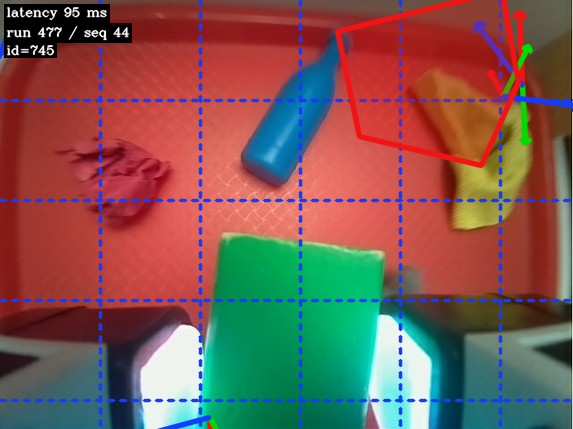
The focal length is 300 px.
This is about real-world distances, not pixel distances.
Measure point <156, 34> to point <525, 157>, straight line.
26.7 cm

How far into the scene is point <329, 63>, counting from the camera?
18.9 cm

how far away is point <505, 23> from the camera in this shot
20.7 cm

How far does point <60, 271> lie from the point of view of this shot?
19.1 cm

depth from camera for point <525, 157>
18.3 cm

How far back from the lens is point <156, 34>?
19.9 cm

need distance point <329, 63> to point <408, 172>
9.9 cm

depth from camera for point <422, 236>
22.1 cm

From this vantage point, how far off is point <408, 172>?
22.1 cm

